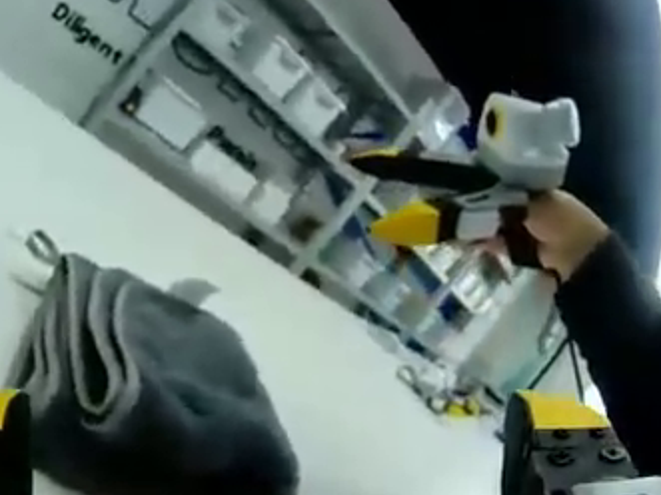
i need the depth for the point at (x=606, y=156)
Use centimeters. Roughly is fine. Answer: 304 centimeters.
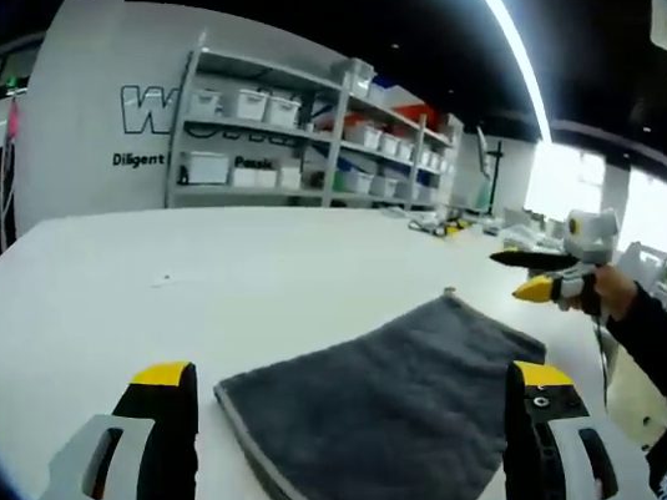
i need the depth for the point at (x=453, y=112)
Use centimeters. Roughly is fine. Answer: 423 centimeters.
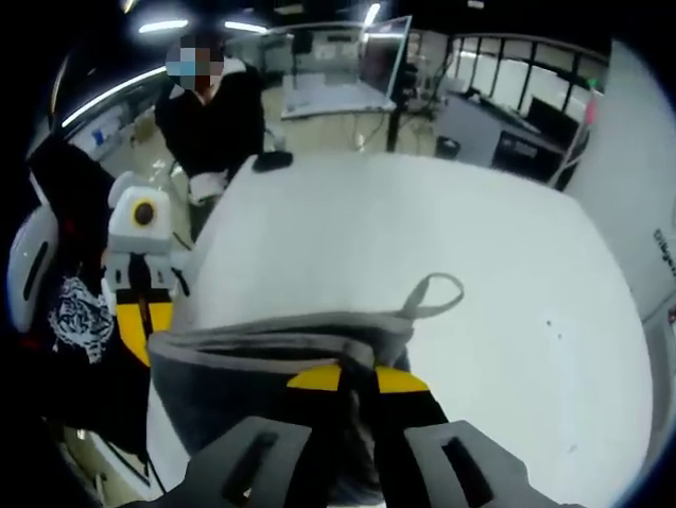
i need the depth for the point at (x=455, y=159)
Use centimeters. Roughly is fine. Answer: 206 centimeters.
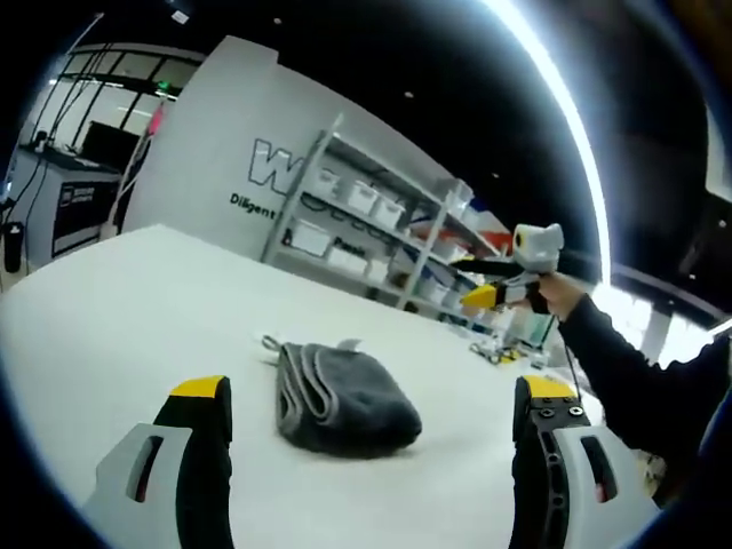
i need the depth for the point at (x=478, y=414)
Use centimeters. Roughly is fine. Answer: 45 centimeters.
